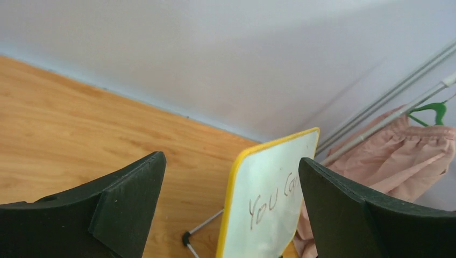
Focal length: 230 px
> Estimate how far from the lens the whiteboard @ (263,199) is.
320 mm.
> Is the tool tip left of the whiteboard? True or false?
True.
